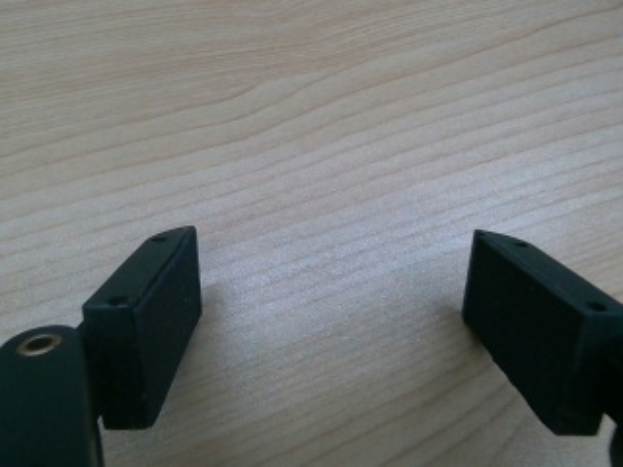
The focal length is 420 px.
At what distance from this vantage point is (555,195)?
131 millimetres

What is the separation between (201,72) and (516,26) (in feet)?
0.407

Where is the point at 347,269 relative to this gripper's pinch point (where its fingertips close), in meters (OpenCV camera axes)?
(0.005, 0.002, 0.003)

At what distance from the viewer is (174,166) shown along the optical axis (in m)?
0.130

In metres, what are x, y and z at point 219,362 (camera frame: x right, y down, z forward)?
(-0.023, 0.032, 0.103)

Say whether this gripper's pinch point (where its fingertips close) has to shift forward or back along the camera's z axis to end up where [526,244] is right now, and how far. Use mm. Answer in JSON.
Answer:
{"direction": "back", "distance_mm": 27}

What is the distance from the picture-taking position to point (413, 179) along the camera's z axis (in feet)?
0.432

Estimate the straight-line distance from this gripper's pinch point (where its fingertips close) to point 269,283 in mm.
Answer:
17

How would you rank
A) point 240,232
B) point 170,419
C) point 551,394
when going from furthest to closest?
point 240,232, point 170,419, point 551,394

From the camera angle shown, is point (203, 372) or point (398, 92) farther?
point (398, 92)

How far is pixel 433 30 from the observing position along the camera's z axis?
166mm

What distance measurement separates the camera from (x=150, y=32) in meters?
0.159

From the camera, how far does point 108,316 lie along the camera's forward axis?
2.43 inches

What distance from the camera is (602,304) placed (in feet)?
0.217

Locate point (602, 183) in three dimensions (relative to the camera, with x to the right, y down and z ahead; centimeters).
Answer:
(9.0, -1.5, 13.4)

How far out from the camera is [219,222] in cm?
12.1

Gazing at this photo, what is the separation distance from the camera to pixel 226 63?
6.01 inches

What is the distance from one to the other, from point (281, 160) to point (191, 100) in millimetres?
40

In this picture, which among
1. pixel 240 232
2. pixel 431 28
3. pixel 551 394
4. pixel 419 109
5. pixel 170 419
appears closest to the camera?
pixel 551 394

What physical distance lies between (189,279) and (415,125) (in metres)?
0.094

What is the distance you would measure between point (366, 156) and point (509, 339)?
73mm

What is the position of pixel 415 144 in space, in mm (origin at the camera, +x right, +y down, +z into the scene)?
(33, -29, 138)

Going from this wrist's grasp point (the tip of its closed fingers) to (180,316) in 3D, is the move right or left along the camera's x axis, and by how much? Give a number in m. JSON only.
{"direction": "left", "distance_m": 0.030}

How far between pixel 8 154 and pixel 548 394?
0.156 meters

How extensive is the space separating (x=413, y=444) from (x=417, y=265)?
4.5cm

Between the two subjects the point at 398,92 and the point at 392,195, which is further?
the point at 398,92

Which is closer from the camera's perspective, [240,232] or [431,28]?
[240,232]
